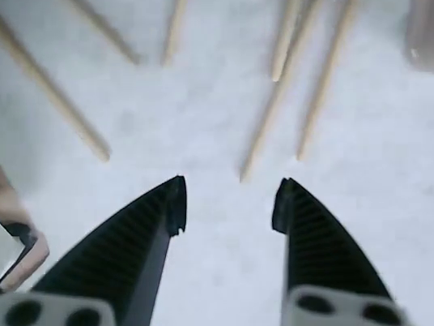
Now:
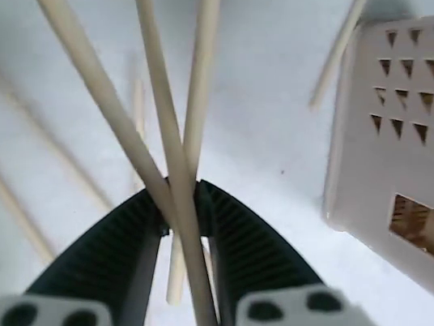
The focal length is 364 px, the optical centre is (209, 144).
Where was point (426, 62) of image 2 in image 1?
out of view
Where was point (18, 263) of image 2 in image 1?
[21, 103]
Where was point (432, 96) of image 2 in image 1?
out of view
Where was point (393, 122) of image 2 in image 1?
out of view
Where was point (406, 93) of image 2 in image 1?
out of view
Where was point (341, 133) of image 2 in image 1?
out of view
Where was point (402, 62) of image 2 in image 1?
out of view
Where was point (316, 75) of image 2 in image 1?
out of view
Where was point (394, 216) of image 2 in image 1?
out of view
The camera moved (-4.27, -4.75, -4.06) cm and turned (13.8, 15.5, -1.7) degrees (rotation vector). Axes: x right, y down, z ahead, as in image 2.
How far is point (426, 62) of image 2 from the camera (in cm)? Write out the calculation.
In image 1: out of view, so can't triangulate
Depth: about 17.8 cm
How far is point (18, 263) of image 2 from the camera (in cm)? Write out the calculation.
In image 1: (21, 103)
Lens distortion: small
With the camera's turn undone = (21, 103) rotated by (-13.8, -15.5, 1.7) degrees = (-128, 184)
Disparity in x = -128 - 18 = -146 px
Pixels from centre = -128 - 209 = -337 px
Depth = (focal length * move right - pixels from centre * move ahead) / disparity = (364 * (-4.27) - (-337) * (-4.06)) / (-146) = (-1554.28 - 1368.22) / (-146) = -2922.5 / (-146) = 20.0 cm
